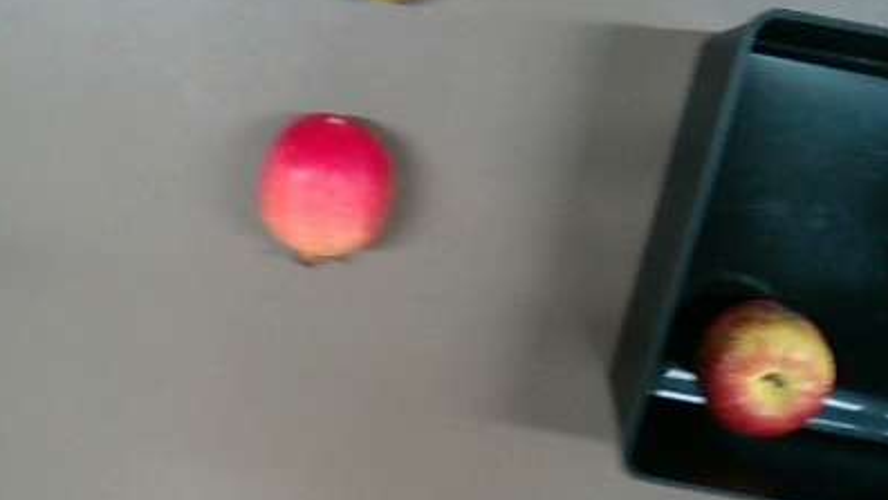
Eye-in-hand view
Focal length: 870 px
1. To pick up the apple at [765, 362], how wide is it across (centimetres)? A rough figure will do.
approximately 7 cm
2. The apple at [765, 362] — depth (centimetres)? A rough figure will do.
approximately 48 cm
